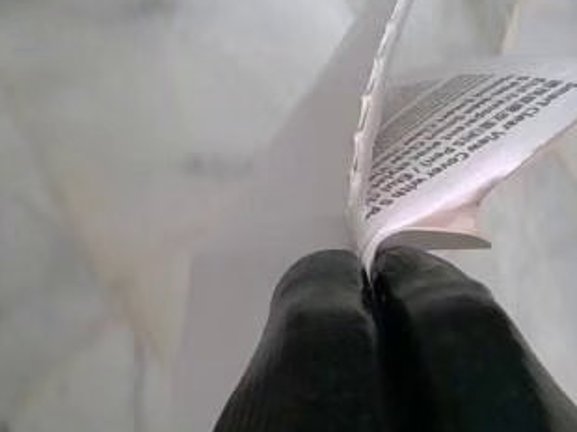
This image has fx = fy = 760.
[INFO] camera range to the folded paper leaflet at (449, 135): 126 mm
[INFO] distance from the surface at (572, 326) to the folded paper leaflet at (449, 135): 614 mm
[INFO] the pale marble floor at (32, 135) or the surface at (414, 175) farther away: The pale marble floor at (32, 135)
